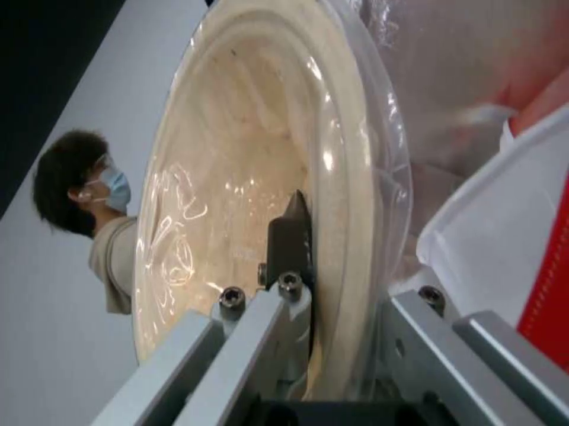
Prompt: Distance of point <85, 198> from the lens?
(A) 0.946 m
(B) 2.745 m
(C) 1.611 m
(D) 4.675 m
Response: (A)

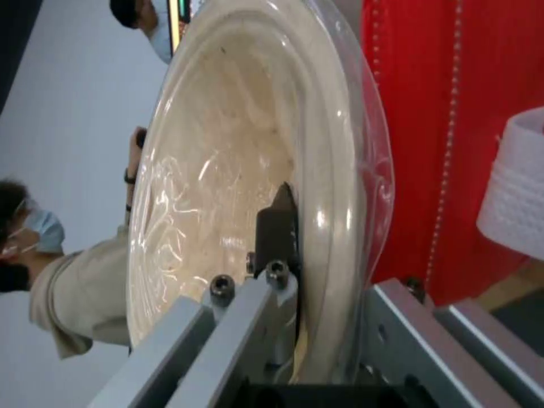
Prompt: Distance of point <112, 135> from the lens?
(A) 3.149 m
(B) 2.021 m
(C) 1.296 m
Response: (A)

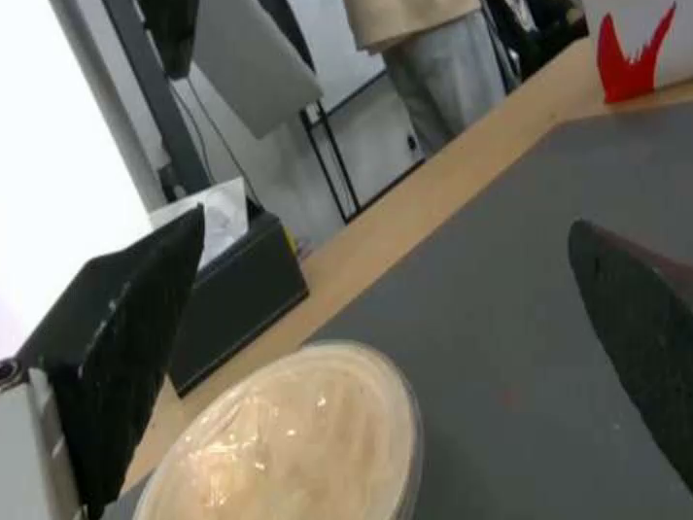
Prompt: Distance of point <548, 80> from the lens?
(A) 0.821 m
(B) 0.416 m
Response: (A)

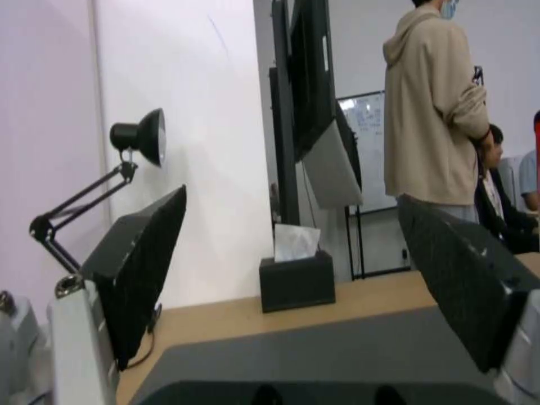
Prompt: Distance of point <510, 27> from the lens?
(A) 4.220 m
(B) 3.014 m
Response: (B)

